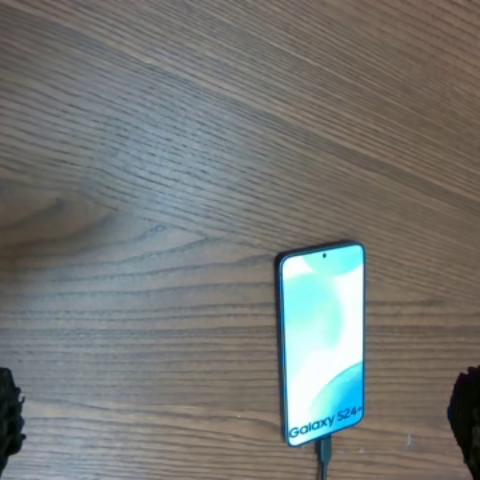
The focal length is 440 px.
What's the spacing between the jaw tips and the phone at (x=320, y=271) in millimeters? Number only.
233

